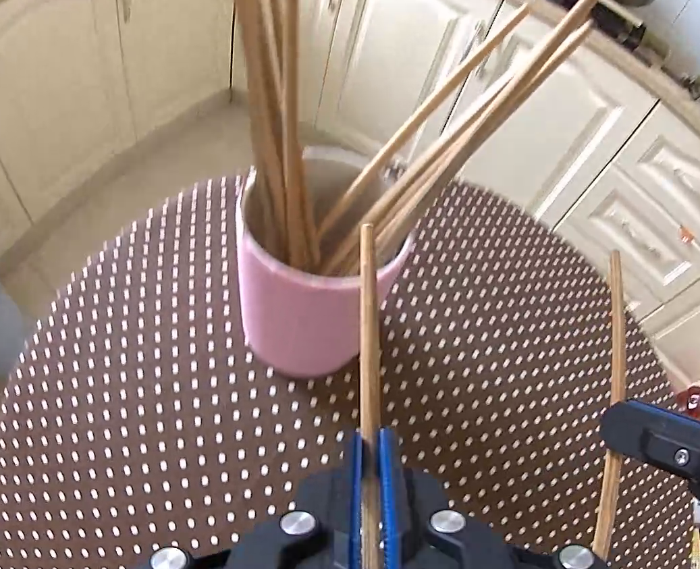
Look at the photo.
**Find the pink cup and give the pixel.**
[306, 316]

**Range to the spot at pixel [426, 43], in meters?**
~0.934 m

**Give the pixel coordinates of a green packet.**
green packet not visible

